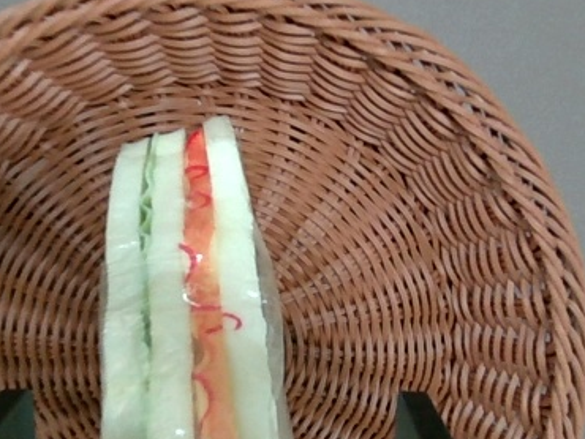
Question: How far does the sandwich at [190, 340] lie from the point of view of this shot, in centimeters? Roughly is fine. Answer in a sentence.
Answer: I'd estimate 17 cm.

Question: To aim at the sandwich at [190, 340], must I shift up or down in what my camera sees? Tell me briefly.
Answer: Up, as the camera sees it.

